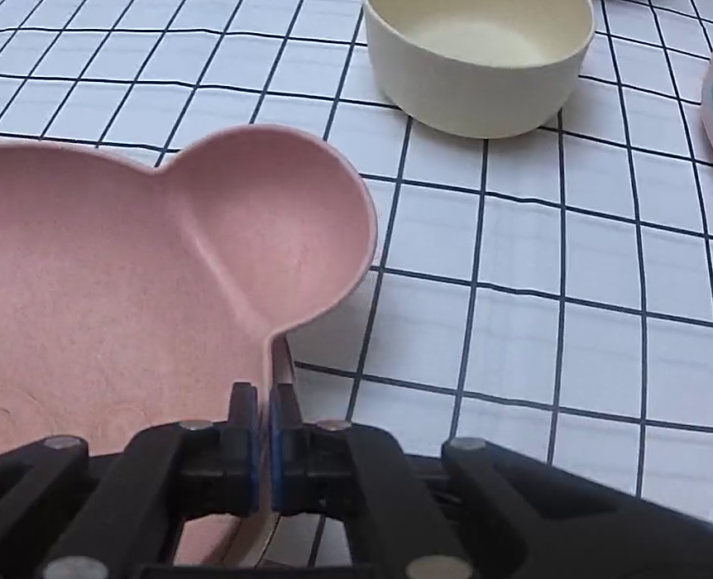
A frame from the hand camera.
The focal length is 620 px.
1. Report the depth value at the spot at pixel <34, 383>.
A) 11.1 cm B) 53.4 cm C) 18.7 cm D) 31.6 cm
C)
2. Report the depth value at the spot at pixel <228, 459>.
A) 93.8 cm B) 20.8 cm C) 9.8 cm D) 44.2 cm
C)
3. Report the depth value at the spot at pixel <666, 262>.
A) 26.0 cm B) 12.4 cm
A)
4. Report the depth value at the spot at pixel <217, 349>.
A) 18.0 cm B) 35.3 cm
A)
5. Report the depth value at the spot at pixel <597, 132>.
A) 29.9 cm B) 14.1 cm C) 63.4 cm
A)
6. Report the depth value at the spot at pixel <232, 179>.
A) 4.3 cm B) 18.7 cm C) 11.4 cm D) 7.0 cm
B)
